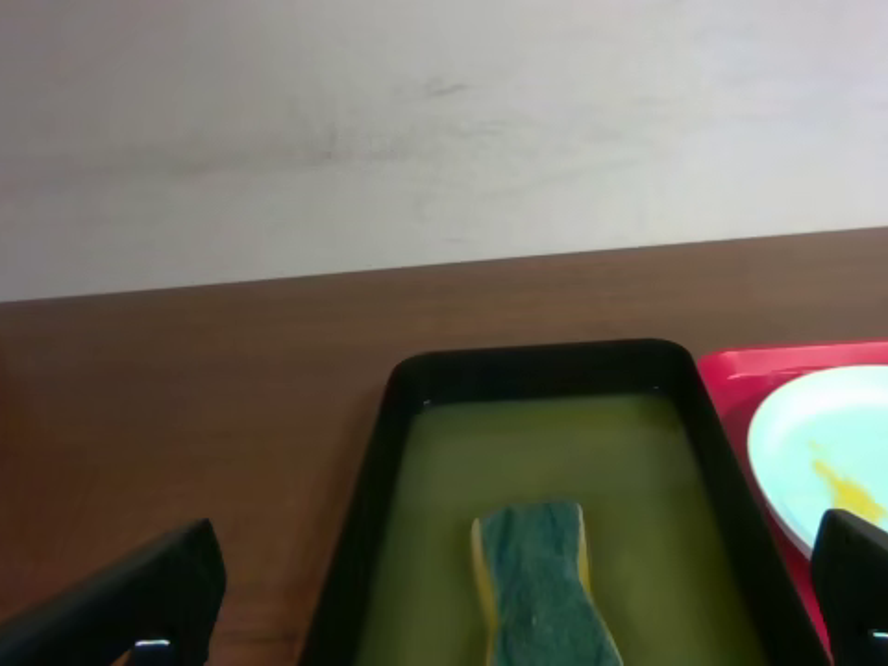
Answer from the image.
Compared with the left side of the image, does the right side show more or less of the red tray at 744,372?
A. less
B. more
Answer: B. more
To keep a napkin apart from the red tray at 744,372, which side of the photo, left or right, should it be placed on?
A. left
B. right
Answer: A. left
